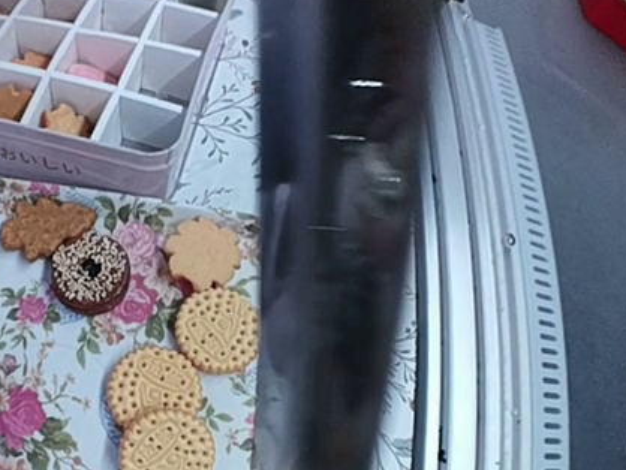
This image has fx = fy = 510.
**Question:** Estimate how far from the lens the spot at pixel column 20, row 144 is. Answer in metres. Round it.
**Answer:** ~0.25 metres

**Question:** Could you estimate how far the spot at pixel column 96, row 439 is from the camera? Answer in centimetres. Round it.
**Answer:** ~23 centimetres

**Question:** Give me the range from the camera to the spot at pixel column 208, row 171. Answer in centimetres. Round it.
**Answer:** ~32 centimetres

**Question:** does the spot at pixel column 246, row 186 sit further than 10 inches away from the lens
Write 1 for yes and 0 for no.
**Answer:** 1

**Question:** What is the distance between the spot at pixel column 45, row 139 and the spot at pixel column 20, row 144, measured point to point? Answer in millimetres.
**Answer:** ~22 millimetres

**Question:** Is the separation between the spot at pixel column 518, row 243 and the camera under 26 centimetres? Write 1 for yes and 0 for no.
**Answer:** 0

